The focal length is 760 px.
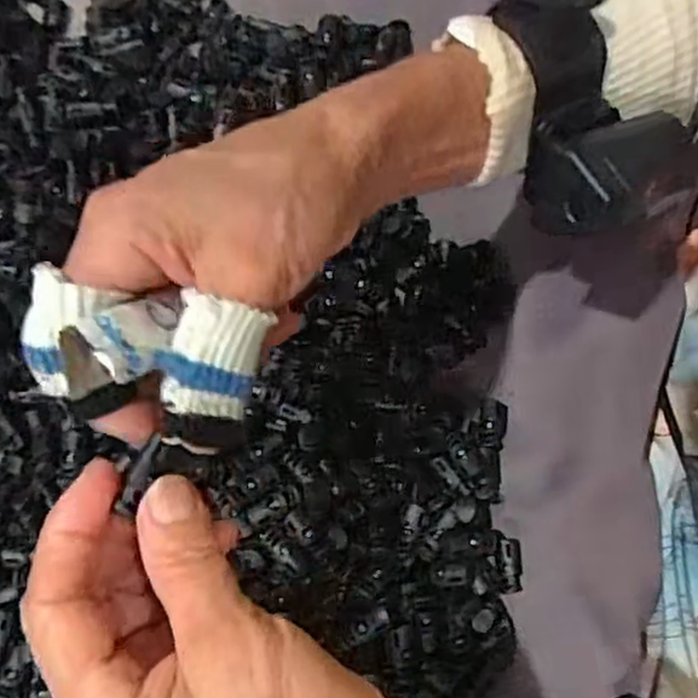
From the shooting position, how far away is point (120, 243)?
21.6 cm

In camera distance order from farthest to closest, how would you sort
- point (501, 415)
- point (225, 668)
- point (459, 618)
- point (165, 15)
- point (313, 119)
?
point (165, 15) → point (501, 415) → point (459, 618) → point (313, 119) → point (225, 668)

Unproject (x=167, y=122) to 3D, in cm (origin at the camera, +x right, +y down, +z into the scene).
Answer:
(-9.6, -12.0, 42.4)

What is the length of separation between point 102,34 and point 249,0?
38.3cm

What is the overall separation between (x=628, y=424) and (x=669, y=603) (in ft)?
0.288

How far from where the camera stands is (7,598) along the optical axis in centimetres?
38.1

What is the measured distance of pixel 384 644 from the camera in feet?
1.154

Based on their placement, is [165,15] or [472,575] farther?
[165,15]

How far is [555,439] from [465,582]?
8.5cm

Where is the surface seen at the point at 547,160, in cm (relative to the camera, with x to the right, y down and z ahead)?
(7.6, -7.1, 29.0)

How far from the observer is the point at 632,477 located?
0.356 m

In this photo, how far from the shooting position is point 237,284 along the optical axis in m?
0.215

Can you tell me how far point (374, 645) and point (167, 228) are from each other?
8.99 inches

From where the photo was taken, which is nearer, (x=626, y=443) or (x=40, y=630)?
(x=40, y=630)

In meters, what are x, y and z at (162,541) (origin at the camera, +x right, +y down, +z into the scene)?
(-0.051, 0.054, 0.210)

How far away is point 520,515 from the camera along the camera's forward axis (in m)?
0.380

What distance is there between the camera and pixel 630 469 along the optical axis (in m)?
0.357

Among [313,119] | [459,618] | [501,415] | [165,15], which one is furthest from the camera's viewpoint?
[165,15]

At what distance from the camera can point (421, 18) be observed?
4.220ft

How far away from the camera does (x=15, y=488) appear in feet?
1.308

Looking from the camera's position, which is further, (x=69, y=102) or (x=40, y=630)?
(x=69, y=102)

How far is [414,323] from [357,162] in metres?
0.181

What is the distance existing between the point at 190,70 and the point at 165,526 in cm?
31.3
